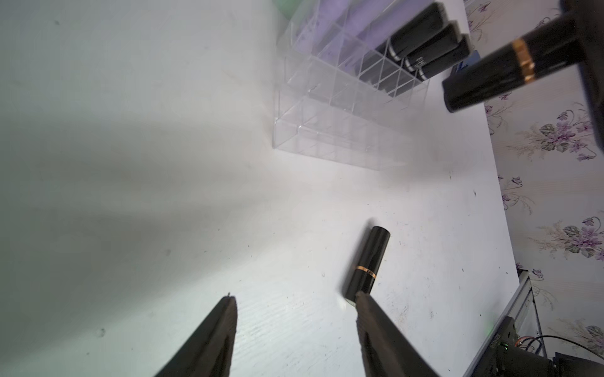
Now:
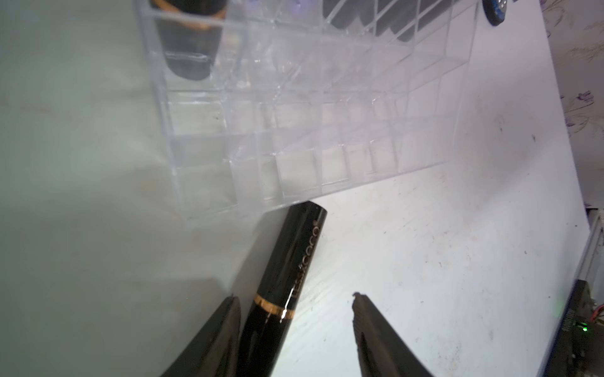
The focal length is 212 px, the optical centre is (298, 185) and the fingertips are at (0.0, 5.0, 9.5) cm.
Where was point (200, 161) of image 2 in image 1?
[287, 122]
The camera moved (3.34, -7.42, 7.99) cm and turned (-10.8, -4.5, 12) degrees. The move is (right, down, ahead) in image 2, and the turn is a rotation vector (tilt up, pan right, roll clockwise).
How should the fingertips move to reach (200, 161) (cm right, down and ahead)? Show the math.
In image 1: (287, 122)
Lens distortion: small
Without the rotation = (287, 122) rotated by (10.8, 4.5, -12) degrees = (285, 78)
Shift in x = 285 - 200 = 85 px
Pixels from centre = 285 - 298 = -13 px
Depth = (focal length * move right - pixels from centre * move ahead) / shift = (212 * 3.34 - (-13) * 7.99) / 85 = (708.08 - (-103.87)) / 85 = 811.95 / 85 = 9.6 cm
Right of the camera = (x - centre x) * depth / focal length = (200 - 298) * 9.6 / 212 = -4.4 cm
Down from the camera = (y - centre y) * depth / focal length = (161 - 185) * 9.6 / 212 = -1.1 cm
From the fingertips = (right, down, depth) - fingertips = (-4.4, -1.1, 9.6) - (0.0, 5.0, 9.5) = (-4.4, -6.1, 0.1) cm
Would closing now pinch that exact spot? no
